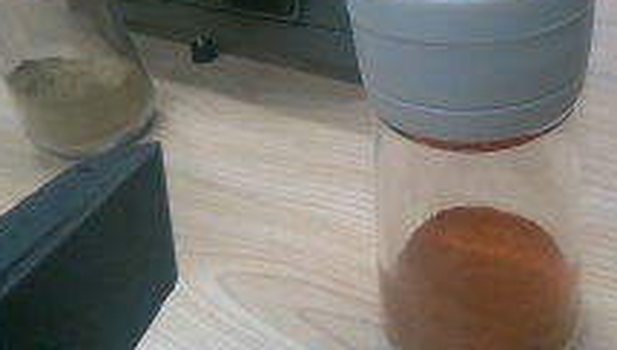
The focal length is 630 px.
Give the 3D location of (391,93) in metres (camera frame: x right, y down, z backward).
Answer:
(0.017, -0.017, -0.128)

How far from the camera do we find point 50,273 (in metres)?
0.07

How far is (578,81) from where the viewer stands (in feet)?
0.41

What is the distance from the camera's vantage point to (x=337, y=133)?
0.31m

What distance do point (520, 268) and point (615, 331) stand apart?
64 millimetres

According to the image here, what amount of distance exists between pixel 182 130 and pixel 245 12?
73mm

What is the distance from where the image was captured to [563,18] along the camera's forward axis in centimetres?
10.9

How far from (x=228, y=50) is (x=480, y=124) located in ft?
0.96

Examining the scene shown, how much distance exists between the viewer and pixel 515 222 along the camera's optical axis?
0.14 m

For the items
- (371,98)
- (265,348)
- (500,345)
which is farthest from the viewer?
(265,348)

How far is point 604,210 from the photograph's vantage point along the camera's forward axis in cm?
22.8

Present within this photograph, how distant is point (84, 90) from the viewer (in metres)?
0.30

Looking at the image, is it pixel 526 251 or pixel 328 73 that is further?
pixel 328 73

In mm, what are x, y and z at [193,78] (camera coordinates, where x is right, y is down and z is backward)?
(-66, -58, -382)

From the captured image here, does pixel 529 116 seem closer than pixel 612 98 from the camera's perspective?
Yes

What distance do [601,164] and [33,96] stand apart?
10.00 inches

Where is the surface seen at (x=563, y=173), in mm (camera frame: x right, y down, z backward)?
(61, 0, -142)

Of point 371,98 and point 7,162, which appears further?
point 7,162

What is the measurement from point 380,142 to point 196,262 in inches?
5.05

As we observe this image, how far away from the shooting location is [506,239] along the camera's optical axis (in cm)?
14.4

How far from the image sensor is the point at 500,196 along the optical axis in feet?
0.45

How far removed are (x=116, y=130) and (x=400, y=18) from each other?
0.23m

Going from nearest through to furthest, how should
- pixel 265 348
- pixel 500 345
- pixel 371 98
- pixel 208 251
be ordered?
pixel 371 98 < pixel 500 345 < pixel 265 348 < pixel 208 251
